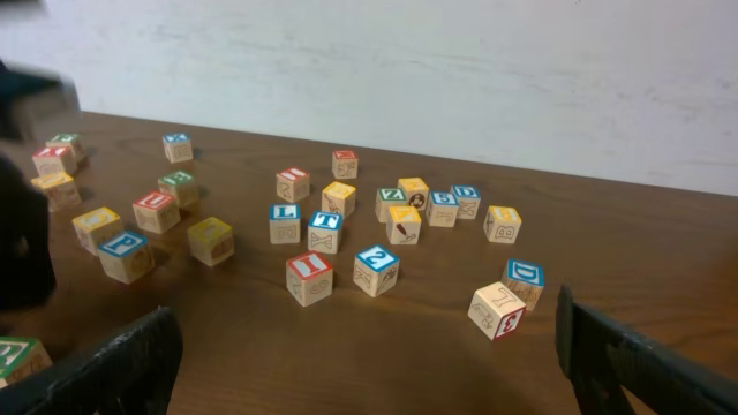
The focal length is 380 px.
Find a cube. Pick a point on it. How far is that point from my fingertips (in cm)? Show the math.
Where the fingertips would meet: at (364, 343), depth ≈ 9.5 cm
Cube: at (498, 307), depth ≈ 29.8 cm
Forward = object depth - fingertip depth = 29.8 - 9.5 = 20.3 cm
Right of the fingertips ≈ 10.7 cm
Down from the fingertips ≈ 4.6 cm
Distance = √(forward² + right² + down²) = √(20.3² + 10.7² + 4.6²) = 23.4 cm
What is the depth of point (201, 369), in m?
0.263
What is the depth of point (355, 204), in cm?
46.8
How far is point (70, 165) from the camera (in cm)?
46.5
